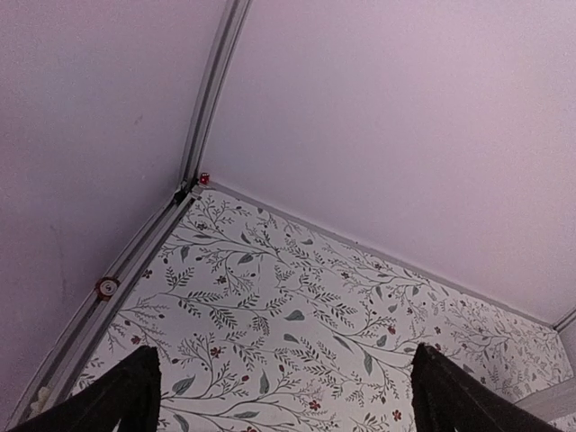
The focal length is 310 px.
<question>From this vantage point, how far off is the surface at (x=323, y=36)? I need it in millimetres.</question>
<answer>around 433 mm</answer>
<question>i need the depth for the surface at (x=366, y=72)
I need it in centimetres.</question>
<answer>around 45.4 cm</answer>
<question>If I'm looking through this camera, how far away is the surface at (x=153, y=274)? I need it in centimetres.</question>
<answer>around 38.8 cm</answer>
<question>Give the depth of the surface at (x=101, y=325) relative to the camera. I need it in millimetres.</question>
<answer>around 310 mm</answer>
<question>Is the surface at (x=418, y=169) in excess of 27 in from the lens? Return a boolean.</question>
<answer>false</answer>
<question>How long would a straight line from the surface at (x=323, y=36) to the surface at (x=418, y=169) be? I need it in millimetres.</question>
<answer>around 291 mm</answer>
